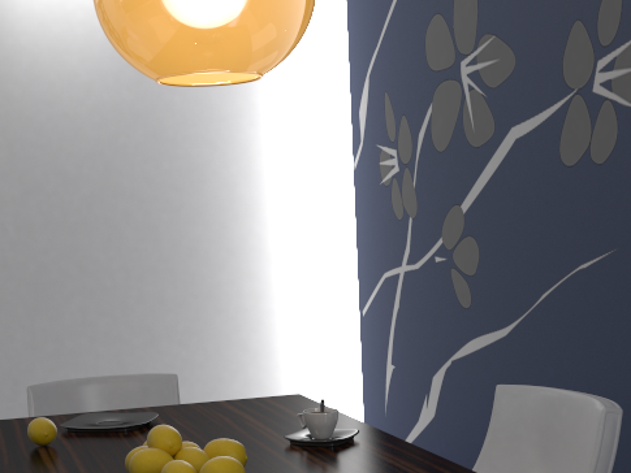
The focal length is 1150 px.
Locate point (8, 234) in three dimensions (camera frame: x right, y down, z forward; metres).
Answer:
(-1.48, -0.01, 5.50)

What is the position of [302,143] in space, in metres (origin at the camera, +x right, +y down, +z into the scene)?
(-0.07, -0.48, 5.96)

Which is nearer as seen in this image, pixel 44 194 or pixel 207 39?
pixel 207 39

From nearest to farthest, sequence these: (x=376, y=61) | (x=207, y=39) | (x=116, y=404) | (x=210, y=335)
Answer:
(x=207, y=39) < (x=116, y=404) < (x=376, y=61) < (x=210, y=335)

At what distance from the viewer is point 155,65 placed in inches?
70.4

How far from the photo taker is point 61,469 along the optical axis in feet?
8.01

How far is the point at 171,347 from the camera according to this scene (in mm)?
5747

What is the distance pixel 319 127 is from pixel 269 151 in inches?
11.5

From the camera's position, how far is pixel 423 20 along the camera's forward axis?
4.84 meters

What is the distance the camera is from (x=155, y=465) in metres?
2.20

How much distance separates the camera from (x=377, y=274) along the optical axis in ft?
17.9

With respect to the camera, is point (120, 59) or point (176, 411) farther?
point (120, 59)

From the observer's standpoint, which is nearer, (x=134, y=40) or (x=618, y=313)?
(x=134, y=40)

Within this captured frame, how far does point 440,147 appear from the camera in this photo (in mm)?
4726

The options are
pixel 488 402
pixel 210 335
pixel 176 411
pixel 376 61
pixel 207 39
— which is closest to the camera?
pixel 207 39

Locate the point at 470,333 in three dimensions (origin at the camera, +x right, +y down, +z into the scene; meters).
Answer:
(0.60, 0.38, 4.53)

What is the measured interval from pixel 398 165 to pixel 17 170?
184 cm

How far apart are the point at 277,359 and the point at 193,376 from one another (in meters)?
0.45

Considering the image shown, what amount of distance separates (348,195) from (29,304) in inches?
67.9

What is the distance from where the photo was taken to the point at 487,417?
441 centimetres

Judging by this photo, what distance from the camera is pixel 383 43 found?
5276 millimetres

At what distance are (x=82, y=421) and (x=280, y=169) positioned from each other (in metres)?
3.08

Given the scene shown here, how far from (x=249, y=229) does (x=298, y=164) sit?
42 centimetres
